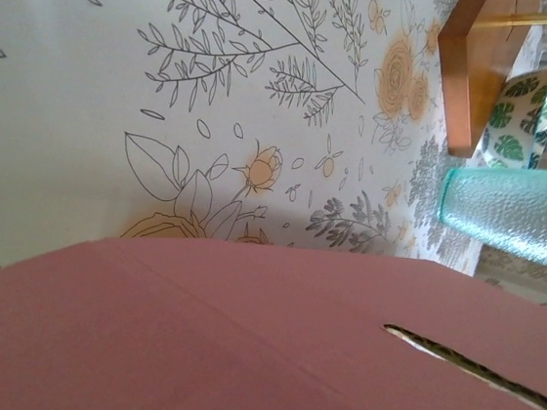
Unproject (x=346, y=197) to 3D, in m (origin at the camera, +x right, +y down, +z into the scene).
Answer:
(0.039, -0.004, 0.206)

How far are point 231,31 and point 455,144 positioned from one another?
266 mm

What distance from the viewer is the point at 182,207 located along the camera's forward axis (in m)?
0.121

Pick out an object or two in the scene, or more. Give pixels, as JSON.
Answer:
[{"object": "teal glass", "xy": [505, 212]}]

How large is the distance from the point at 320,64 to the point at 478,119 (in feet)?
0.708

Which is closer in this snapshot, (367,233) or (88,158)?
(88,158)

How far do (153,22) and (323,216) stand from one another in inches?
4.81

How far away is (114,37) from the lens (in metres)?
0.091

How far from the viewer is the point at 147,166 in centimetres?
10.7

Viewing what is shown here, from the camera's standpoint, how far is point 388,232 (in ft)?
0.882

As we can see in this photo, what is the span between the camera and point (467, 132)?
1.006 ft

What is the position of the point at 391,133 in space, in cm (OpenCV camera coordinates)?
(7.1, -4.3, 23.1)

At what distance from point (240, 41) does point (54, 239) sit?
0.267ft

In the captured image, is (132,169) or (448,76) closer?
(132,169)

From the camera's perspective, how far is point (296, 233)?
0.580 feet

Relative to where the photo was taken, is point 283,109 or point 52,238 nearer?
point 52,238

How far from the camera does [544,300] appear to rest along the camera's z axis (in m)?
0.586

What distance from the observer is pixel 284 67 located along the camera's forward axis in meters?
0.142
